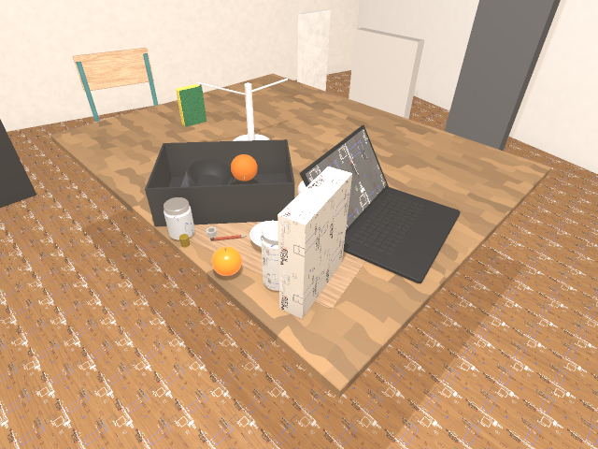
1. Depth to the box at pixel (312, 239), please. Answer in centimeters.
70.2
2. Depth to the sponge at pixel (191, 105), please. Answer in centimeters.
119.4
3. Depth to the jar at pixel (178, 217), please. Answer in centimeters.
94.7
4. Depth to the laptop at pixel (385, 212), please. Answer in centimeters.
108.6
